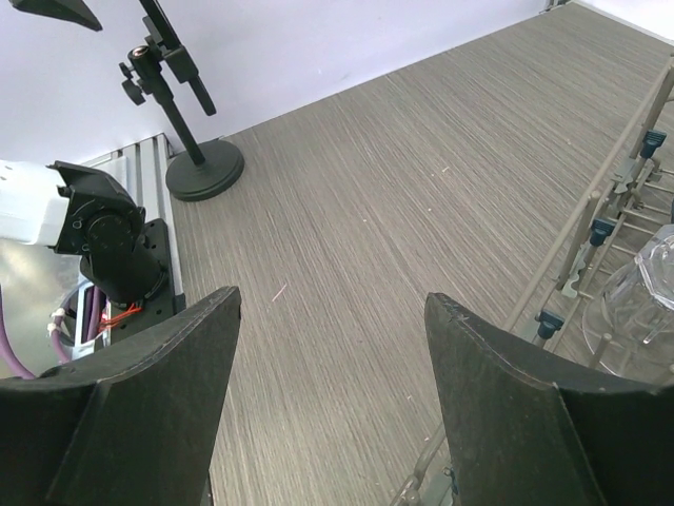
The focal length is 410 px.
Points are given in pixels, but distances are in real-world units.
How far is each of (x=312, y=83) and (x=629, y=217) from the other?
515 millimetres

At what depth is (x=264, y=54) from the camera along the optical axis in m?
0.640

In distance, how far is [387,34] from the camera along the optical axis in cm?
68.1

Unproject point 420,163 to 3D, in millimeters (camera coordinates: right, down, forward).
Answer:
(101, -109, 506)

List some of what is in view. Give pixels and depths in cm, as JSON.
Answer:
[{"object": "phone stand", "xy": [200, 169], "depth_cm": 56.8}]

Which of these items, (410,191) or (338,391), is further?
(410,191)

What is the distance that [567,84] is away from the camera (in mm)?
542

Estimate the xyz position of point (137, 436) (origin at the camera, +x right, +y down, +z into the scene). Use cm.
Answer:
(-3.7, 3.4, 7.6)

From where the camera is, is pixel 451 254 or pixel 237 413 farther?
pixel 451 254

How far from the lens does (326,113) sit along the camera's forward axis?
0.613 m

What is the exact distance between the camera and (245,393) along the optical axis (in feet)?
1.215

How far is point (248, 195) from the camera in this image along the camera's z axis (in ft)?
1.760

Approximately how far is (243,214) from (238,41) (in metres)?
0.288

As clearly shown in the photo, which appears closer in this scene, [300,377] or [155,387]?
[155,387]

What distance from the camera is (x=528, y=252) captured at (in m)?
0.399

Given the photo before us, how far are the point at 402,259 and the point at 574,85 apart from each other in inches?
13.87

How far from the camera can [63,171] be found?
0.361 meters

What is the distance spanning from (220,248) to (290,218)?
8.9 centimetres
